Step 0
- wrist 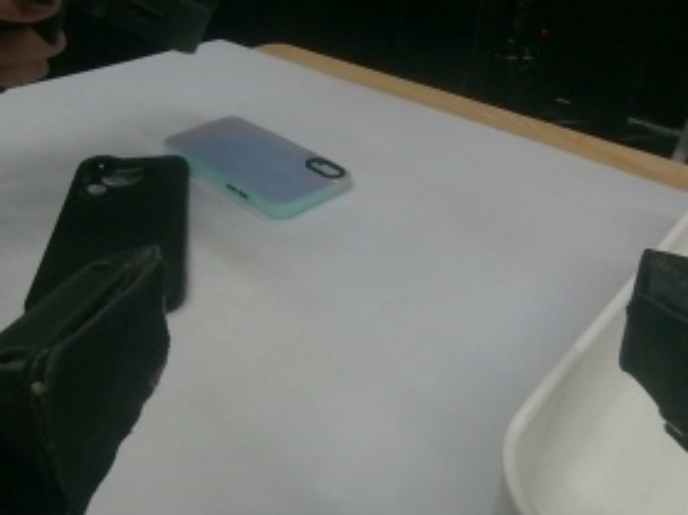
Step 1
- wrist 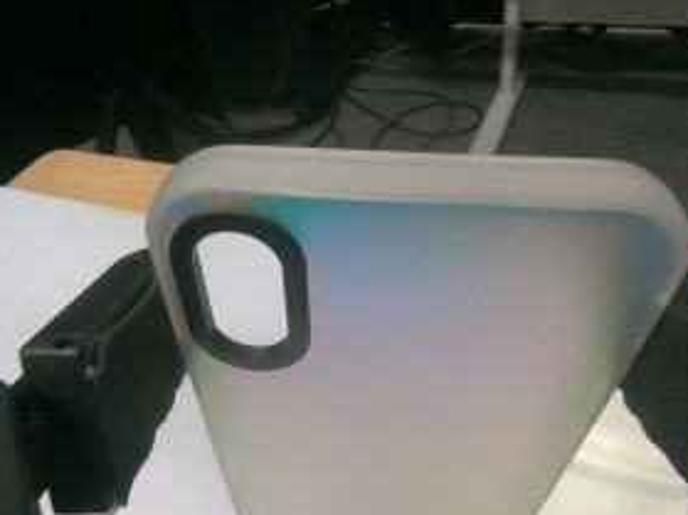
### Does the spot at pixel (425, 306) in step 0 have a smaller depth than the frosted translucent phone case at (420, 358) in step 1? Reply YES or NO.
NO

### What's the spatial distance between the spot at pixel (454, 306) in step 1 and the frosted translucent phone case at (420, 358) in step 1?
~11 millimetres

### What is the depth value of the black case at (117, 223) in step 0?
~320 millimetres

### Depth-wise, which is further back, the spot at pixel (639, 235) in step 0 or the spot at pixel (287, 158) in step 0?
the spot at pixel (287, 158) in step 0

